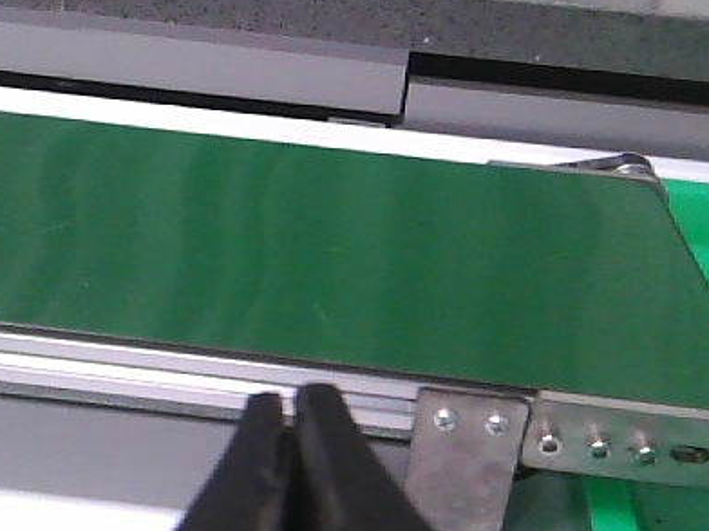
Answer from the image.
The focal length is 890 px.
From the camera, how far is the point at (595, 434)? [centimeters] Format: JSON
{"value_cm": 27.8}
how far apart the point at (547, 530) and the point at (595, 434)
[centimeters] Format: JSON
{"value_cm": 6.4}
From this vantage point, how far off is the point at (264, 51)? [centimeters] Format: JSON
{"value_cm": 56.4}
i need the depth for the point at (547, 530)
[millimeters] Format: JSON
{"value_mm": 326}
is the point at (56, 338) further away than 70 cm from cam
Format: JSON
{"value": false}
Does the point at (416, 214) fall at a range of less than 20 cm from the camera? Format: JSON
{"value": false}
